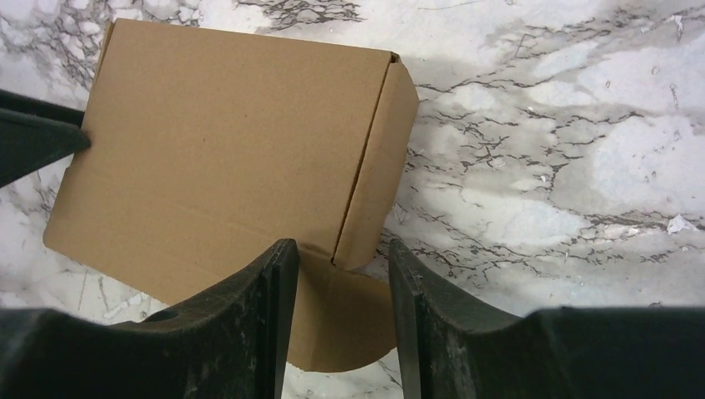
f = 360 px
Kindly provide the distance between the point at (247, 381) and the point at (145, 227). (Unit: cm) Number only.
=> 13.0
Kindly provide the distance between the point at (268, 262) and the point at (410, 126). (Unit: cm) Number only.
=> 11.0
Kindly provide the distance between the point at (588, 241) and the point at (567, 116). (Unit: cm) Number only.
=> 6.0
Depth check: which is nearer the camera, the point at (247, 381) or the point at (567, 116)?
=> point at (247, 381)
